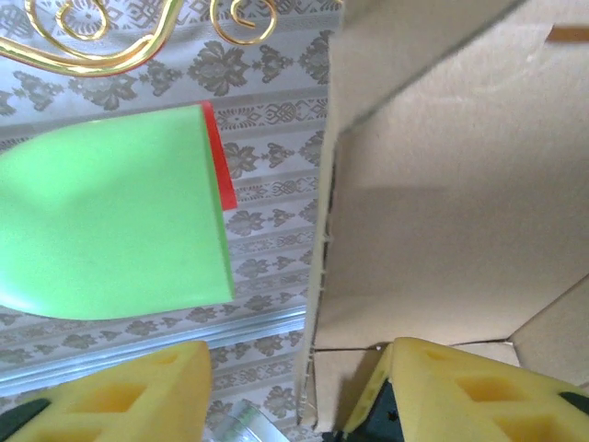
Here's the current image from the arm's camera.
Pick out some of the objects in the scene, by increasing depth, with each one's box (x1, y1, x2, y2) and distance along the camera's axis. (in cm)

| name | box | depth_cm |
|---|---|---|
| green plastic object | [0, 106, 233, 320] | 11.3 |
| gold metal rack | [0, 0, 278, 77] | 19.0 |

